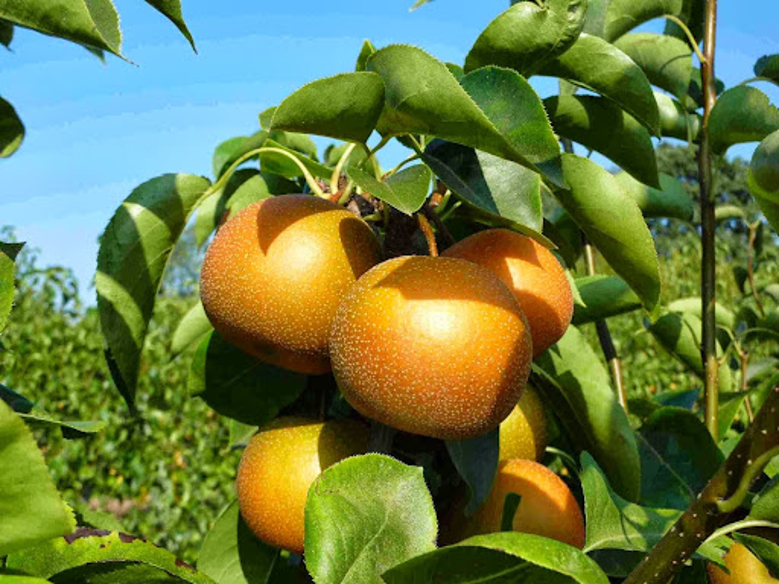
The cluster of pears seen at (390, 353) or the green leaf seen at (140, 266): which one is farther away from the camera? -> The green leaf
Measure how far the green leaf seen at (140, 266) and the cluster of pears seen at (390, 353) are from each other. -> 14.0 centimeters
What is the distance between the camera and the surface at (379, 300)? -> 49.1 centimeters
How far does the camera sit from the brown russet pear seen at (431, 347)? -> 48.5 centimeters
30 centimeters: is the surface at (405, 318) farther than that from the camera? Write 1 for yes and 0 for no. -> 1
